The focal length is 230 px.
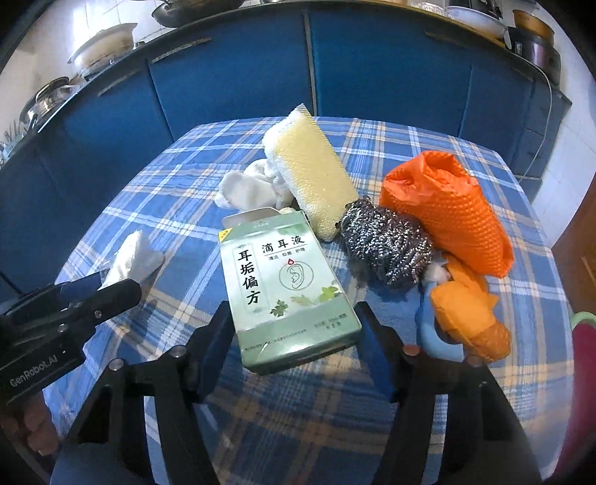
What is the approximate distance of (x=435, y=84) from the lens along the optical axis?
404 millimetres

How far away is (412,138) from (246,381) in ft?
1.050

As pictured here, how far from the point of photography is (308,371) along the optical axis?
107 millimetres

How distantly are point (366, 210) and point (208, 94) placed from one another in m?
0.514

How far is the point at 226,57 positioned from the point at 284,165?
45.1 centimetres

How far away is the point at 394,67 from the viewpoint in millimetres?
386

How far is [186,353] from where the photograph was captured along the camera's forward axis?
7.2 cm

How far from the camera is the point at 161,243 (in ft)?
0.603

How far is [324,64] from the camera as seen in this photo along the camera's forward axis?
39.3cm

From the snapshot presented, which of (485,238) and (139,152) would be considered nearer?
(485,238)

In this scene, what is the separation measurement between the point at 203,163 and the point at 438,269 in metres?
0.280

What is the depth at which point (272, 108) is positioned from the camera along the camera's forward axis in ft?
1.559

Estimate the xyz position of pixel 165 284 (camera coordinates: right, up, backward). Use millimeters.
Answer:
(-100, -29, -154)

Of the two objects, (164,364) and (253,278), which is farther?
(253,278)

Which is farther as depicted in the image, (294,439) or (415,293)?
(415,293)

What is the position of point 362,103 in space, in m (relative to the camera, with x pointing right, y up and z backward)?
(0.167, 0.355, -0.469)

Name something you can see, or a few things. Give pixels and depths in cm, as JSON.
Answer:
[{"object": "green carton", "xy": [286, 291], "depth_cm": 10.9}, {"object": "steel scourer", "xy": [387, 246], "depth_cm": 11.0}, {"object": "plaid tablecloth", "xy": [179, 164], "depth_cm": 28.6}]

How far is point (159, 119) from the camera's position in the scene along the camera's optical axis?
1.453ft
